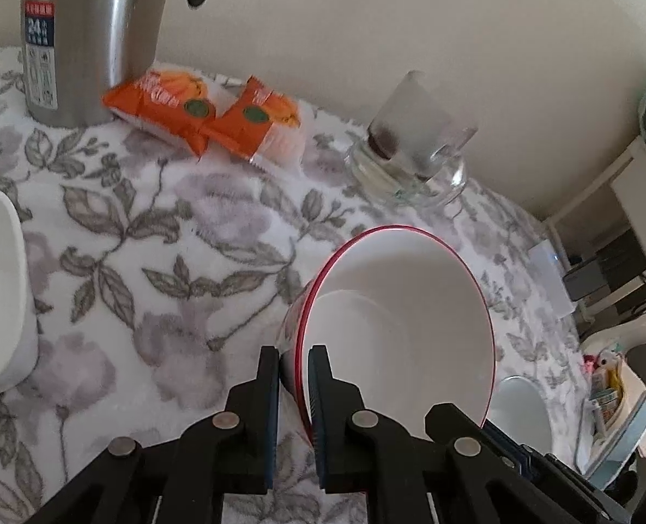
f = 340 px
The depth of the spot at (385, 130) is 11.1 inches.
The spot at (385, 130) lies at a distance from the spot at (96, 59) of about 9.8 inches.
The depth of the spot at (555, 154) is 18.0 inches.
As the crow flies, the spot at (117, 243) to the spot at (89, 129) is 4.8 inches.
The estimated distance from the spot at (555, 154) to the spot at (567, 373) is 13.9 inches.
The spot at (89, 129) has a depth from the camera of 8.4 inches.
Judging by eye, the spot at (117, 243) is 7.2 inches from the camera.
The spot at (557, 381) sits 13.3 inches from the camera.
